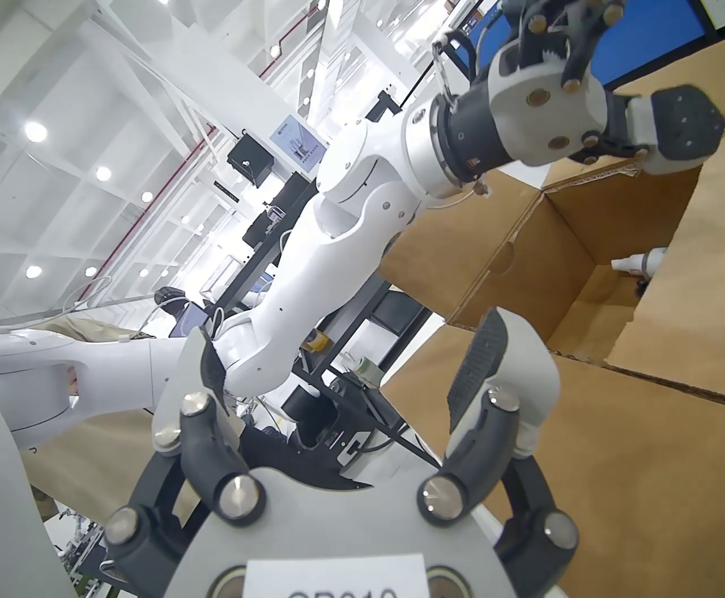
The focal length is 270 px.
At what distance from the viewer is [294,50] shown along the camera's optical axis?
14.032 feet

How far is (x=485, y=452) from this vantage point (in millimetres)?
65

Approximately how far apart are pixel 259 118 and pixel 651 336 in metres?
4.240

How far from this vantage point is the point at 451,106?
0.178m

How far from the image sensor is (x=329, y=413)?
1372mm

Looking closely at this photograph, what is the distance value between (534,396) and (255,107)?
14.194 ft

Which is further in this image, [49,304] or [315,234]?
[49,304]

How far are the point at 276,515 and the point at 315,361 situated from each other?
819mm

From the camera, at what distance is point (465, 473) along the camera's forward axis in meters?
0.062

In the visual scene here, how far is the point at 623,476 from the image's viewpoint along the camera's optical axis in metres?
0.124

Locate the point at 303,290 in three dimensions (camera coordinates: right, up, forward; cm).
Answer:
(-5.1, 0.9, 27.7)

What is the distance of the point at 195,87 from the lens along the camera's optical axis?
316.2 centimetres

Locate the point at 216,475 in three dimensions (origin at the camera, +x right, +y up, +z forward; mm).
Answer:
(-31, -40, 62)

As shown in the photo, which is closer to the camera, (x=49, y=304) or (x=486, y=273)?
(x=486, y=273)

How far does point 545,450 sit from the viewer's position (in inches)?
6.26

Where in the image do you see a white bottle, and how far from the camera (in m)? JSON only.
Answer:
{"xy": [637, 263], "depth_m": 0.306}

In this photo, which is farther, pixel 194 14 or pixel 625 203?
pixel 194 14

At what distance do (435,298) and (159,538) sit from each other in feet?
1.184
